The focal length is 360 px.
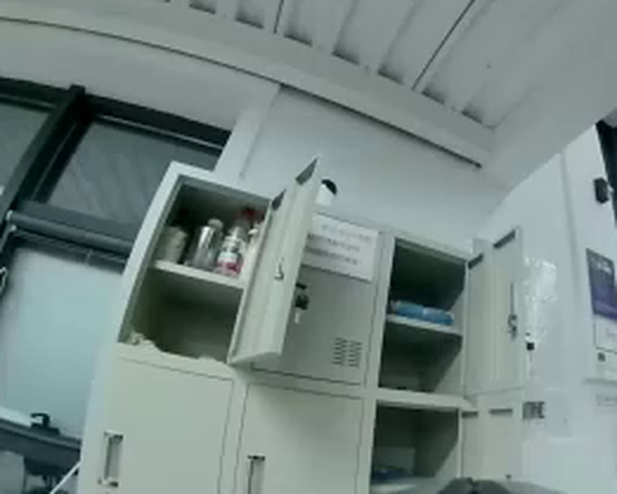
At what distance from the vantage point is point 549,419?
2.847 ft

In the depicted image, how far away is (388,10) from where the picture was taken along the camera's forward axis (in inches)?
58.13

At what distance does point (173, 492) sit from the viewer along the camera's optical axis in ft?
2.20

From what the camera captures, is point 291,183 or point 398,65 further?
point 398,65

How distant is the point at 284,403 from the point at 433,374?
0.60 metres

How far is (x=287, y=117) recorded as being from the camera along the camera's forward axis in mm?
1725

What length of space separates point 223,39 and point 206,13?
20.5 cm

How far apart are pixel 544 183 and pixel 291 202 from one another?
73.78 inches

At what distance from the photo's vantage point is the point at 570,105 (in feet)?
4.00

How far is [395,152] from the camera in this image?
1.76 m

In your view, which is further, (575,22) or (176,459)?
(575,22)

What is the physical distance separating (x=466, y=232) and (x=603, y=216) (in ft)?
4.30

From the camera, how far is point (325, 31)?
166.4cm

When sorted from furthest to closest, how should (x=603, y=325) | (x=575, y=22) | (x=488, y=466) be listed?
(x=603, y=325)
(x=575, y=22)
(x=488, y=466)

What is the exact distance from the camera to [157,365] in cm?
77.7

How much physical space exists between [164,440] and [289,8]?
1719mm

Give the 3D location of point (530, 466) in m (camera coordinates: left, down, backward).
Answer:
(-0.540, 0.588, -0.699)

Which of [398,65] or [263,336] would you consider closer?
[263,336]

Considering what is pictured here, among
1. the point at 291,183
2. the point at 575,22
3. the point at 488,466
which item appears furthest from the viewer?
the point at 575,22

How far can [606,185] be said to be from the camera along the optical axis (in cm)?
197.7

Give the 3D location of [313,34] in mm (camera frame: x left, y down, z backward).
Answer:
(39, -1010, -1699)

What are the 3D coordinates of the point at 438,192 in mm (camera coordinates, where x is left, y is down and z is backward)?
(-619, -285, -1708)

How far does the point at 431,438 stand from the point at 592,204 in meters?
2.06
